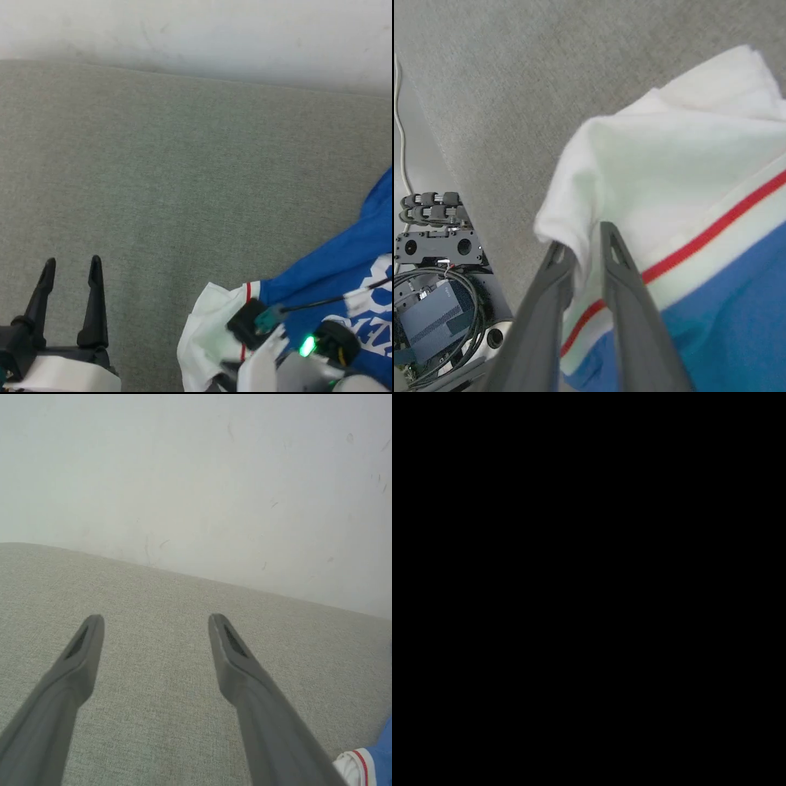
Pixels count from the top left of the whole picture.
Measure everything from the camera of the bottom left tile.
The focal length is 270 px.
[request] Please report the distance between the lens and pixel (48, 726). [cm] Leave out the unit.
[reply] 6
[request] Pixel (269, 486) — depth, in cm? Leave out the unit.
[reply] 52
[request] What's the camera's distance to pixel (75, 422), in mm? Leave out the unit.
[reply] 467
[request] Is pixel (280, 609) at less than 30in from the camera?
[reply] Yes
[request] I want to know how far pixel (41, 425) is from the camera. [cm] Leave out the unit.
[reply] 47
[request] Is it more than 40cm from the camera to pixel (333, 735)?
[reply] No
